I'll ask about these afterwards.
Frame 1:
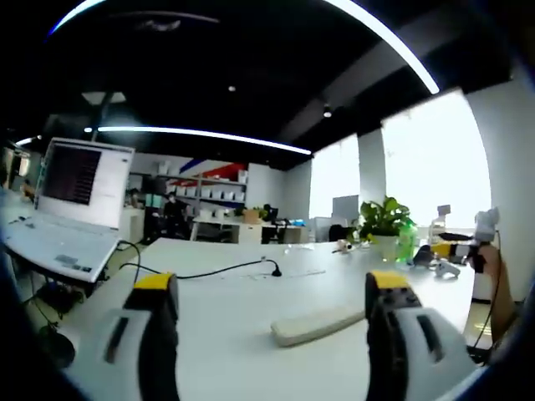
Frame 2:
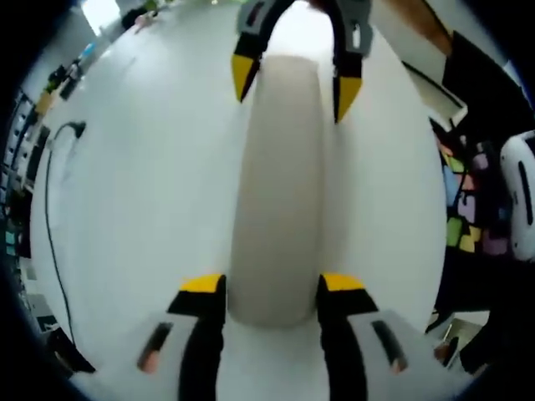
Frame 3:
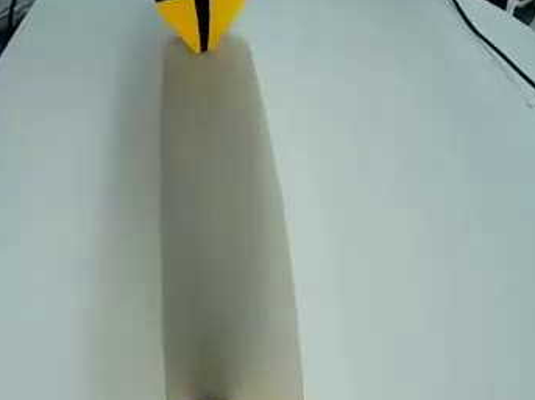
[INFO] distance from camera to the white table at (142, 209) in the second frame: 0.13 meters.
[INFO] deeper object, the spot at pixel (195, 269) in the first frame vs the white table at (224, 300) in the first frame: The spot at pixel (195, 269) in the first frame.
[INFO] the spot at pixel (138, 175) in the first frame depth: 4.03 meters.
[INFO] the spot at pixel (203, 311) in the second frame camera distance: 0.06 meters.
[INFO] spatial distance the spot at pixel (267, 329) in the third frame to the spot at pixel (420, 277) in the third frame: 0.10 meters.
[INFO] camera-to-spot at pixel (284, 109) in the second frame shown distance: 0.12 meters.
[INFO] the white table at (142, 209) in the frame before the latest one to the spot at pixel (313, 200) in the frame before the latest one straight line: 0.15 meters.
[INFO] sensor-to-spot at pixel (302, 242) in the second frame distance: 0.10 meters.
